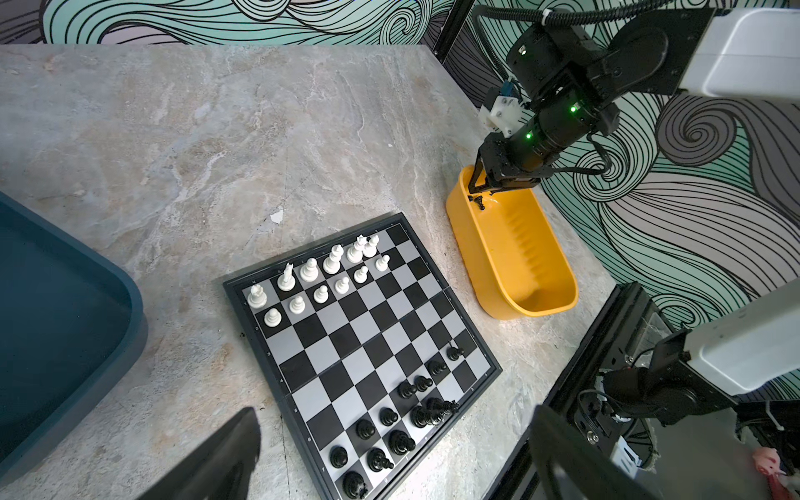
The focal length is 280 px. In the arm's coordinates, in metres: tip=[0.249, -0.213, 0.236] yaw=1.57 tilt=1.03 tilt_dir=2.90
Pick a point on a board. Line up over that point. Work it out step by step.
Board: pixel (337, 356)
Going straight down, the gripper lands at: (308, 426)
Error right in the image ≈ 0.022 m
Error up in the image ≈ 0.060 m
Image right, in the arm's axes = (cos(yaw), sin(yaw)) = (cos(1.57), sin(1.57)) = (0.001, 1.000)
Image up, in the arm's axes = (-sin(yaw), cos(yaw)) = (-1.000, 0.001)
Move = error right × image right + error up × image up = 0.022 × (0.001, 1.000) + 0.060 × (-1.000, 0.001) = (-0.060, 0.022) m
Goal = tip + move = (0.249, -0.213) + (-0.060, 0.022) = (0.189, -0.191) m
Length of the move = √((-0.060)² + 0.022²) = 0.064 m
Lined up before moving (within 0.02 m)? 0.064 ≥ 0.02, so no
